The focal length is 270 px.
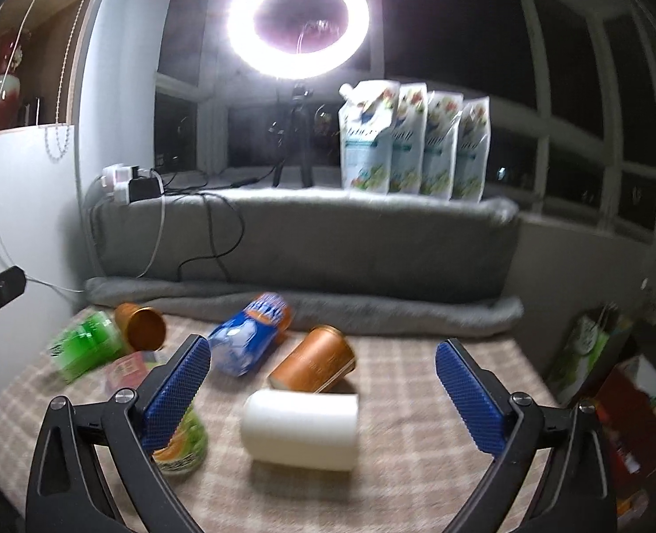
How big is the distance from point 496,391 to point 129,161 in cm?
83.2

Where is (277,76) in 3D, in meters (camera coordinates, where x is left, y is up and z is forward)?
(0.093, 0.355, 0.416)

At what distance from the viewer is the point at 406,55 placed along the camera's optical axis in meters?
0.896

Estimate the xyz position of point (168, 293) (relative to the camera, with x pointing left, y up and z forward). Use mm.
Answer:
(281, -49, 424)

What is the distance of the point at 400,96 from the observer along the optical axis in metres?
0.421

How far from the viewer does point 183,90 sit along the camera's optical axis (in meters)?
0.748

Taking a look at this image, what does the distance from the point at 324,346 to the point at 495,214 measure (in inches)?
13.48

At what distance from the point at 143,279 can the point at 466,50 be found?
4.954ft

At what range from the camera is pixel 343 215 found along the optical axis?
15.60 inches

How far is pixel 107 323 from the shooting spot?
29.0cm

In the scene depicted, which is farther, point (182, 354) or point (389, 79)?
point (389, 79)

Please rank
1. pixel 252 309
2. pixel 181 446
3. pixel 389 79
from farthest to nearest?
1. pixel 389 79
2. pixel 252 309
3. pixel 181 446

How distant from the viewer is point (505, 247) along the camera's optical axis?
0.397 meters

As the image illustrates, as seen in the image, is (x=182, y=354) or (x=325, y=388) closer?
(x=182, y=354)

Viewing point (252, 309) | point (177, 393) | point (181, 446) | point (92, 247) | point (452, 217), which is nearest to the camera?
point (177, 393)

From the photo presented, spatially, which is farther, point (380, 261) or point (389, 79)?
point (389, 79)

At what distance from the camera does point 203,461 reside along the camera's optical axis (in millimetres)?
195

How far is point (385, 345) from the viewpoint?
1.272 feet

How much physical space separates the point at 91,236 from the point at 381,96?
2.151 feet

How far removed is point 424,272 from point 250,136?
1.038 meters

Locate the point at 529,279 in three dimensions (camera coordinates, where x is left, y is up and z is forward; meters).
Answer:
(-0.380, -0.026, 0.415)

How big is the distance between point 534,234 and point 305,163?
43.8 centimetres

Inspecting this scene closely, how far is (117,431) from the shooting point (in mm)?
43
